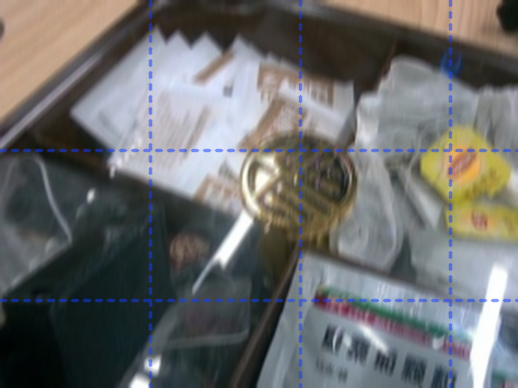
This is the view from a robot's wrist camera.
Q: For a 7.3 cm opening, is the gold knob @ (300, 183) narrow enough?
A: Yes.
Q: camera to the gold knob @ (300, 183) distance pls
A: 11.1 cm.
